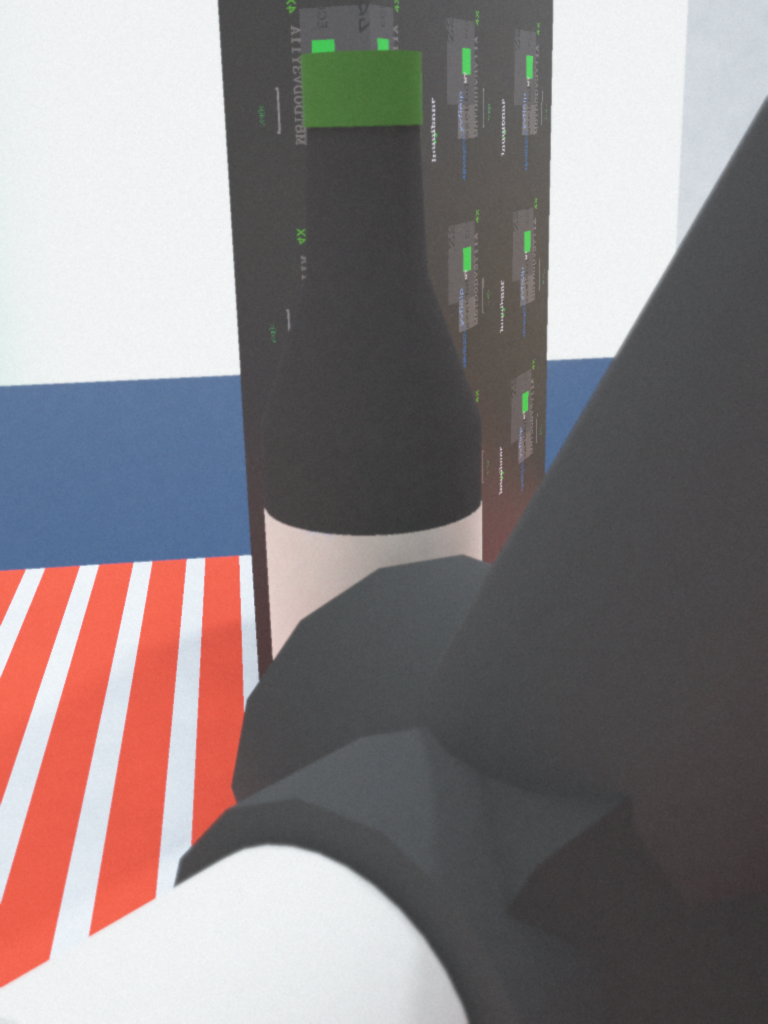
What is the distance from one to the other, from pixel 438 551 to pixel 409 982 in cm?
15.0

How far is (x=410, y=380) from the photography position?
11.87 inches

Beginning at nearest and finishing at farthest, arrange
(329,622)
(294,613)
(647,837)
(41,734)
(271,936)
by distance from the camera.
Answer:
(271,936), (647,837), (329,622), (294,613), (41,734)

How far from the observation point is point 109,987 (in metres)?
0.16

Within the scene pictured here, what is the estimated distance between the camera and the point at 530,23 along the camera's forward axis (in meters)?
0.49

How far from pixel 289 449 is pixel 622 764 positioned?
14.5cm

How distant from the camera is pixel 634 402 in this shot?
178 mm

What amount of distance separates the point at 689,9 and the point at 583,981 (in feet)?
19.78

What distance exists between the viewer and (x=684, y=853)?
194 millimetres

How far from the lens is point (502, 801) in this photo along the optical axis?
0.20 meters

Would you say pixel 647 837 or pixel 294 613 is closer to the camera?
pixel 647 837

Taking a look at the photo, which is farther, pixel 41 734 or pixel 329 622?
pixel 41 734

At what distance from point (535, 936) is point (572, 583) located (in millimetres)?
55

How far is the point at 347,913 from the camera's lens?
0.18 meters

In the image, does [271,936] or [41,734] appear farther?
[41,734]

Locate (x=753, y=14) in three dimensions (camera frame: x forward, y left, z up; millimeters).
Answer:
(5214, -1598, 2151)

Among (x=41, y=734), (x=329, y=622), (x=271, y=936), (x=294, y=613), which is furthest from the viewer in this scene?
(x=41, y=734)

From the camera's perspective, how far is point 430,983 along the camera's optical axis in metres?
0.18

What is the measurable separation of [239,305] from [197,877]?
0.845 ft

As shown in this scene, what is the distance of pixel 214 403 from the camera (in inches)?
173.72

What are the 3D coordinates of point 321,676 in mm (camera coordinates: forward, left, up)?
(260, 13, -36)

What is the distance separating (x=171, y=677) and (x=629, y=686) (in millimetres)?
340

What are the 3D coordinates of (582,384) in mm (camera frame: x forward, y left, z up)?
(4577, -753, 484)
